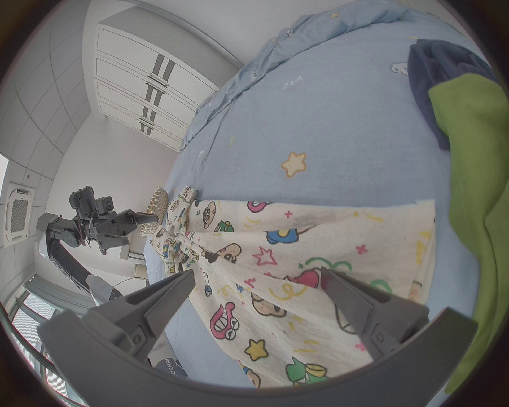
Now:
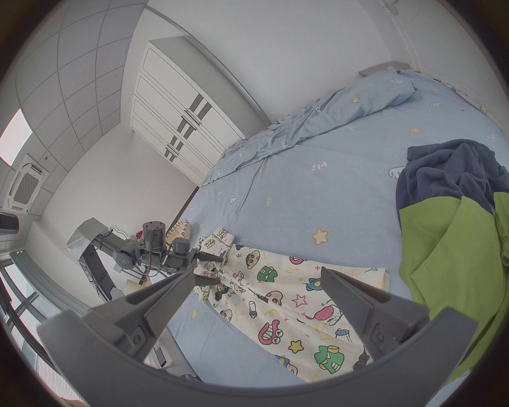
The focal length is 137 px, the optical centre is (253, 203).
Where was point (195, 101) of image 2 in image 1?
[157, 63]
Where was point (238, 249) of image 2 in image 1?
[196, 205]
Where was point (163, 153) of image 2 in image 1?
[139, 128]
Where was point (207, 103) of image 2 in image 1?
[170, 61]
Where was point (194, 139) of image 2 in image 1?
[165, 104]
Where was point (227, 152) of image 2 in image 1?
[199, 108]
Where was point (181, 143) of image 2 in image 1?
[153, 112]
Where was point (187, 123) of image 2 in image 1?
[154, 89]
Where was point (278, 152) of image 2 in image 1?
[248, 88]
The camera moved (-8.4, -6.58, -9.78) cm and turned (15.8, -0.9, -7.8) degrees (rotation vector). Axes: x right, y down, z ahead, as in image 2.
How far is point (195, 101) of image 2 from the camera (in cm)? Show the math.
Same point in image 1: (157, 63)
Lens distortion: too large to triangulate
Depth: about 111.4 cm
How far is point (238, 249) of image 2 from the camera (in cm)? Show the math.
Same point in image 1: (196, 205)
Lens distortion: small
Without the rotation = (196, 205) rotated by (-15.8, 0.9, 7.8) degrees = (194, 236)
Parallax in x = 194 - 238 = -44 px
Pixels from centre = 194 - 253 = -59 px
Depth = (focal length * move right - pixels from centre * move ahead) / parallax = (137 * (-8.4) - (-59) * (-9.78)) / (-44) = (-1150.8 - 577.02) / (-44) = -1727.82 / (-44) = 39.3 cm
